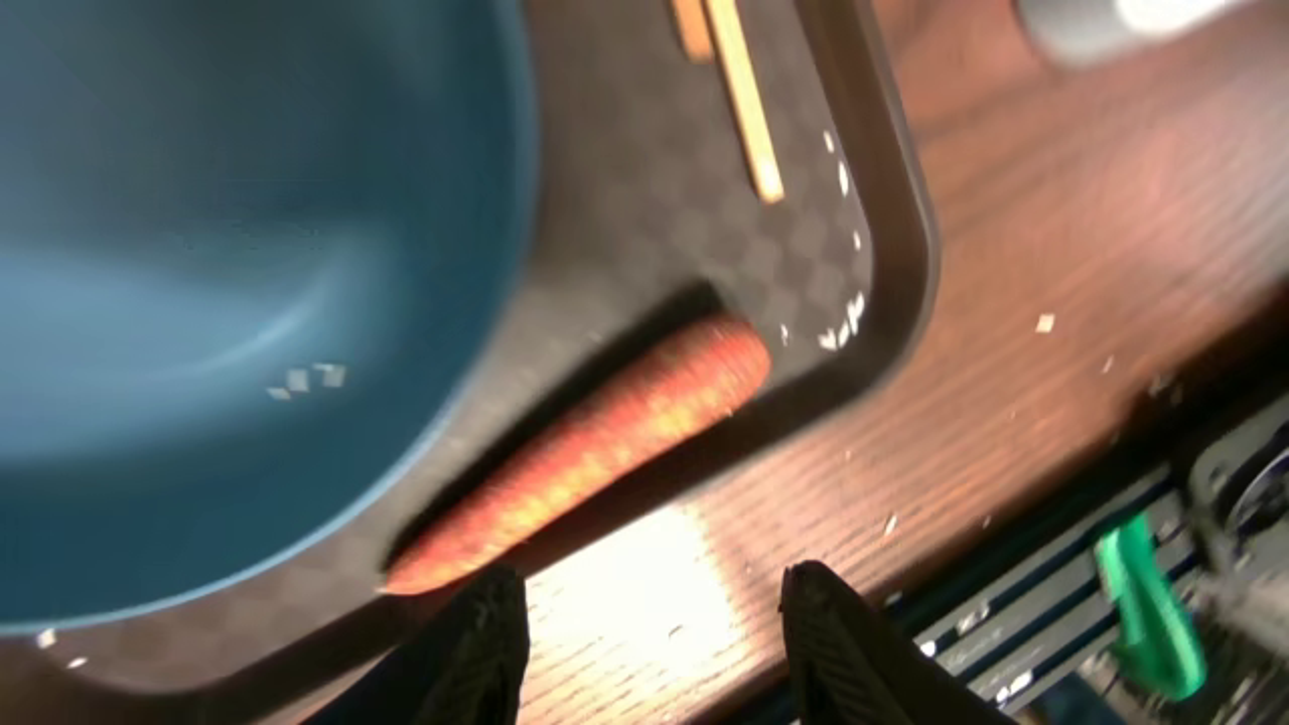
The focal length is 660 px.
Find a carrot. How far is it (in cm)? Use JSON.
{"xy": [699, 373], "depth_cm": 18.0}
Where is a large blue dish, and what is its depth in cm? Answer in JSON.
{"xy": [270, 150], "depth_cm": 16.6}
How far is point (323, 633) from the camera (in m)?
0.196
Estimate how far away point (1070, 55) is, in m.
0.220
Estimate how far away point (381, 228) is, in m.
0.171
